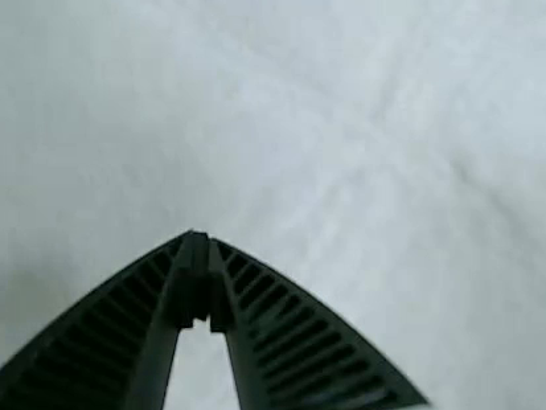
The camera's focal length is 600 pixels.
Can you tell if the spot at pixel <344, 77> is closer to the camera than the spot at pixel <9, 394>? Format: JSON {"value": false}
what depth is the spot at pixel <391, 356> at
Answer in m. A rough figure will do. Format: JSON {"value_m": 0.16}
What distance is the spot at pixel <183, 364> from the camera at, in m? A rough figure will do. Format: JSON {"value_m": 0.15}
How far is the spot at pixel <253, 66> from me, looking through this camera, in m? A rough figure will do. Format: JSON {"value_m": 0.18}
